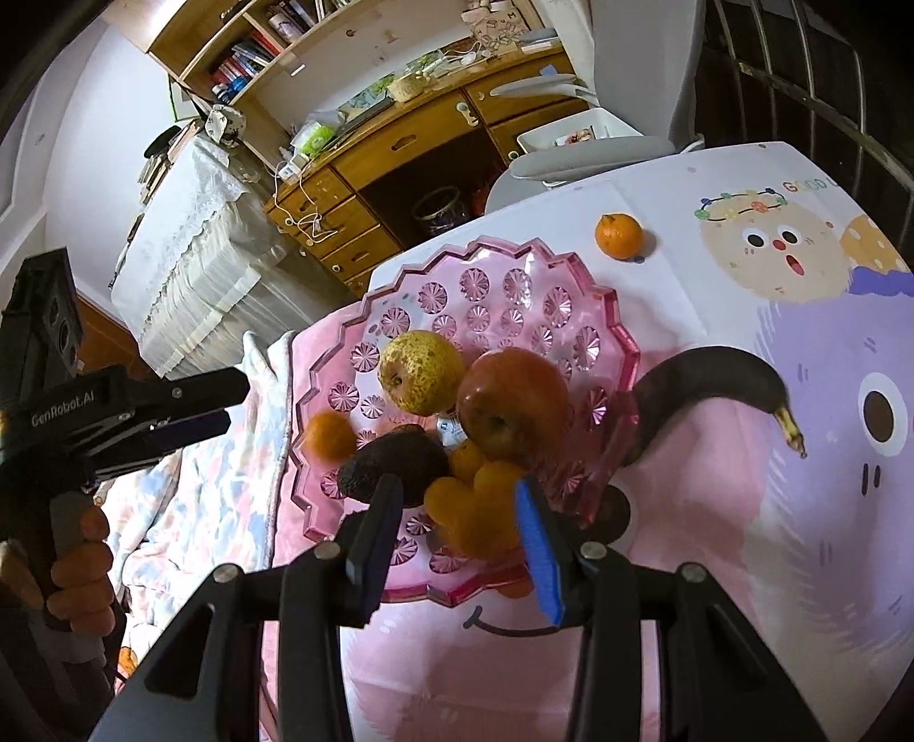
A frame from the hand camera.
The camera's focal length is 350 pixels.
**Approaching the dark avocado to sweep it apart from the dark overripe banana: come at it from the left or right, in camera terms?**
right

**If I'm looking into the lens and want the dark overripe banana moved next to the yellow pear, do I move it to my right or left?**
right

